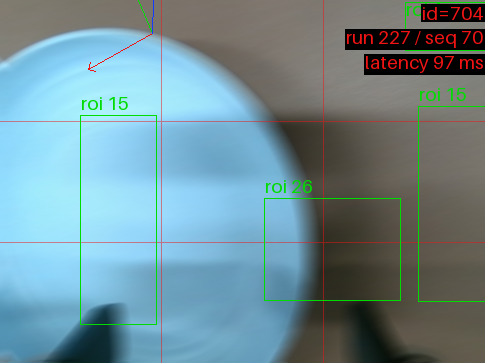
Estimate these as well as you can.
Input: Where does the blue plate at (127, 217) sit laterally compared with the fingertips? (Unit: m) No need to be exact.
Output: 0.06 m to the left
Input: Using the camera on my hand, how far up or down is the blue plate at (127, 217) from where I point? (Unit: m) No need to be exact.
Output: 0.03 m up
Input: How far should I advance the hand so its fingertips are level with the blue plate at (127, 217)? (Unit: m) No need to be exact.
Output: around 0.05 m
